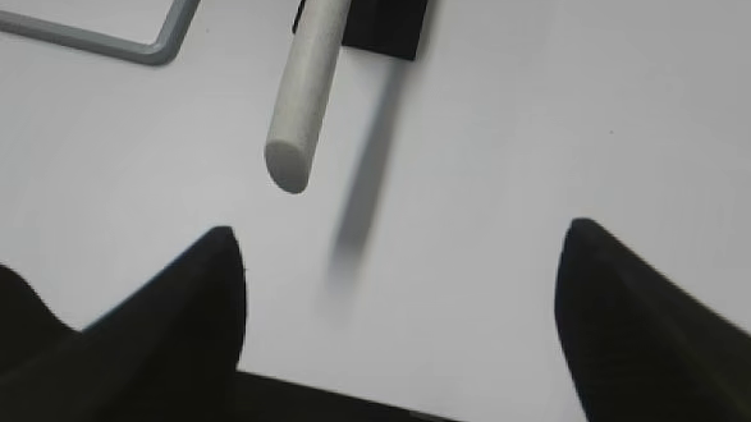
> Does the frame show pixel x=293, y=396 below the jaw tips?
Yes.
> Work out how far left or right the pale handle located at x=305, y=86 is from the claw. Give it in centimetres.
It comes to 3.7 cm left.
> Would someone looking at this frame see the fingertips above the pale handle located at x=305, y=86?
No.
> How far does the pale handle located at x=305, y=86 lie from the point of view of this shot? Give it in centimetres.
About 24.7 cm.
